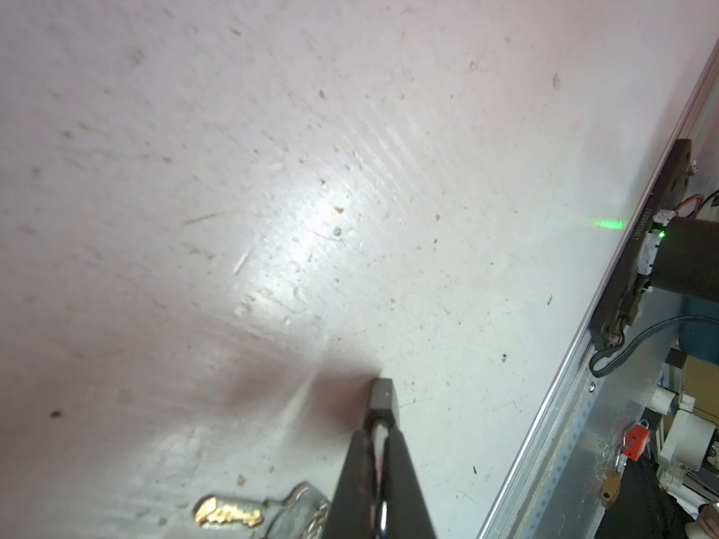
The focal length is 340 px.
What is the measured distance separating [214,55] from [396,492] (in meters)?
0.09

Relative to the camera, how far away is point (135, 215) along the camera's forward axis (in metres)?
0.07

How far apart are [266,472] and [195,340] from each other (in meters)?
0.05

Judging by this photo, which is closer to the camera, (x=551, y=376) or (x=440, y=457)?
(x=440, y=457)

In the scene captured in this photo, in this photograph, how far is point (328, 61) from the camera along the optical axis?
86 mm

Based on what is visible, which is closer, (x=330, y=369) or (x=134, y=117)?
(x=134, y=117)

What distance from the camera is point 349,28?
0.09 metres

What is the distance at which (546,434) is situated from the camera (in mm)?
281

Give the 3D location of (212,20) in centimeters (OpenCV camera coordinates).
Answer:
(-3.0, -4.7, 6.9)

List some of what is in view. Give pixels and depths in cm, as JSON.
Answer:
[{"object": "brass-tipped loose key", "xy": [231, 515], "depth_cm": 10.7}]

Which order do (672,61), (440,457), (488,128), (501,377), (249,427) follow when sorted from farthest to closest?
(672,61), (501,377), (440,457), (488,128), (249,427)

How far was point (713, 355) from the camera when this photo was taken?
0.59 meters

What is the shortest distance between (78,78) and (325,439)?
11.4 cm

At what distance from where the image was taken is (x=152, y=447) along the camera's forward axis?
0.286ft

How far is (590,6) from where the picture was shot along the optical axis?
152 mm

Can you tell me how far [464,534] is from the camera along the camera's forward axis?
0.23 meters

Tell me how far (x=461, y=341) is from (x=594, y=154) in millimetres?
138

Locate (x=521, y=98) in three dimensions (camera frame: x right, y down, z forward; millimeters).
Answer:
(68, -67, 139)
